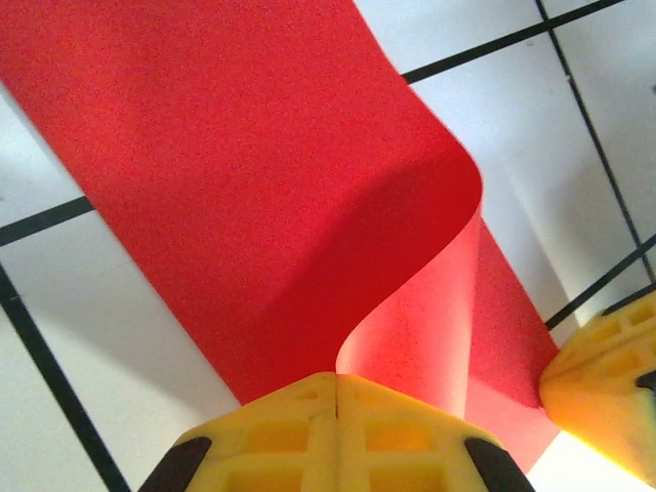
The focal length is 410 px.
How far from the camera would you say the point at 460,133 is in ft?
0.455

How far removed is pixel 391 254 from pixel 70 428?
9.3 cm

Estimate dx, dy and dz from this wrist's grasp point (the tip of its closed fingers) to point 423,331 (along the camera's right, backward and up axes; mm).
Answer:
(26, -22, 10)

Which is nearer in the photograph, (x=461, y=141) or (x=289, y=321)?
(x=289, y=321)

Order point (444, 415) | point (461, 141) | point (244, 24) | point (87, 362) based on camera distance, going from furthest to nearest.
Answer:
point (461, 141) > point (244, 24) > point (87, 362) > point (444, 415)

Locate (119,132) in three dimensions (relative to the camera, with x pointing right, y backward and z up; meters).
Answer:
(-0.051, -0.100, 0.029)

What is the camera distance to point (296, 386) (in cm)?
8.3

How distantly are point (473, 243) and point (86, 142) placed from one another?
4.51 inches

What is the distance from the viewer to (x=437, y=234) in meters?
0.129

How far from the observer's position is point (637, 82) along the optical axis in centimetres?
17.6

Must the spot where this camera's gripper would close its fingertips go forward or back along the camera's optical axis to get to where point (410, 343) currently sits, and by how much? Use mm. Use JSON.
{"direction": "forward", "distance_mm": 20}

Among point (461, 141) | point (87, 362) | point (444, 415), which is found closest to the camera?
point (444, 415)

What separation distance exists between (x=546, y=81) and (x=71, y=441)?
0.629 feet

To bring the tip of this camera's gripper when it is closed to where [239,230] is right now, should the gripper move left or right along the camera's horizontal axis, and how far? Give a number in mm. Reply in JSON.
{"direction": "left", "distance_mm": 25}

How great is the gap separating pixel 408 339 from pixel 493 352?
1.61 inches

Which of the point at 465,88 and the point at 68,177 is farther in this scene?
the point at 465,88

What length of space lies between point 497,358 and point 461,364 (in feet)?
0.060

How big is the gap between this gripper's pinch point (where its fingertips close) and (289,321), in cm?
2.5

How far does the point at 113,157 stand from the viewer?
99 millimetres

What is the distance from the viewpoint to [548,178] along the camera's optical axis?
152mm

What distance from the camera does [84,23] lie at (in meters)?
0.099

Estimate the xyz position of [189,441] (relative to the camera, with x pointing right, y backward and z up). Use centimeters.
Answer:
(-2.2, -6.4, -3.0)

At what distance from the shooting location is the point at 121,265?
9.8 cm

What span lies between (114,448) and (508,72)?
6.76 inches

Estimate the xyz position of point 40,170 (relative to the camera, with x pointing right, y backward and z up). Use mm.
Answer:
(-67, -94, 18)

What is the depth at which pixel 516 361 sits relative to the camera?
0.139m

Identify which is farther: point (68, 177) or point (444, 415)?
point (68, 177)
